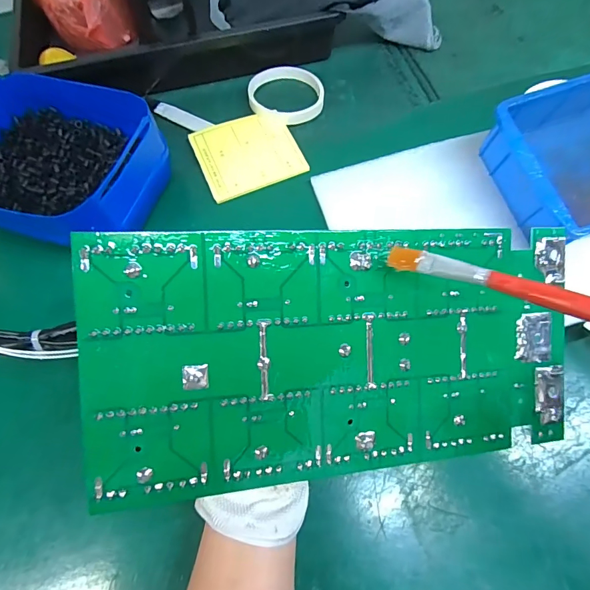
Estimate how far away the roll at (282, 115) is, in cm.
45.8
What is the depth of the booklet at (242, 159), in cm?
42.7
